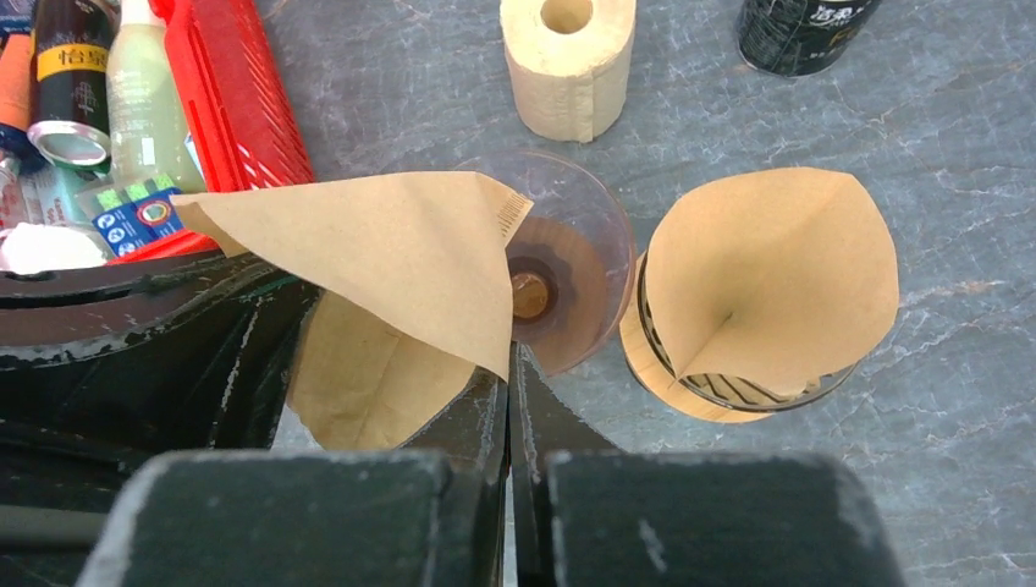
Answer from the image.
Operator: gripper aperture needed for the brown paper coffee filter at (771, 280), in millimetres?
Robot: ~105 mm
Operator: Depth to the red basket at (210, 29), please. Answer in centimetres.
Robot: ~31.7 cm
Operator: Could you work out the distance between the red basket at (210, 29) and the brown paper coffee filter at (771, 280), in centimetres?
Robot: ~36.0 cm
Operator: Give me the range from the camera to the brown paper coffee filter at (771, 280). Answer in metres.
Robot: ~0.284 m
